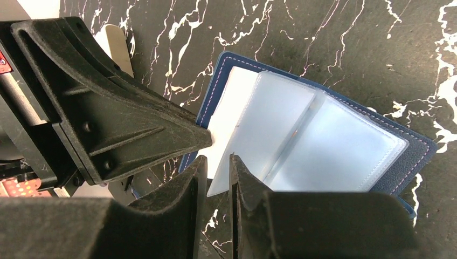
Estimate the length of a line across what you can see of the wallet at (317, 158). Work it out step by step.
Real size ≈ 14.1 cm
Endpoints: (197, 116), (402, 189)
Apparent size = √((402 − 197)² + (189 − 116)²) = 218 px
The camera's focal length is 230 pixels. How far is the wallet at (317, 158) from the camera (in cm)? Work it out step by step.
Distance = focal length × real size ÷ apparent size = 230 × 14.1 ÷ 218 = 14.9 cm
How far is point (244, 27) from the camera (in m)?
0.209
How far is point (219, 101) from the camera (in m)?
0.156
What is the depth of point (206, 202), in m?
0.268
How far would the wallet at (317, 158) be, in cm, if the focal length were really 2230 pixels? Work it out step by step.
Distance = focal length × real size ÷ apparent size = 2230 × 14.1 ÷ 218 = 144.2 cm
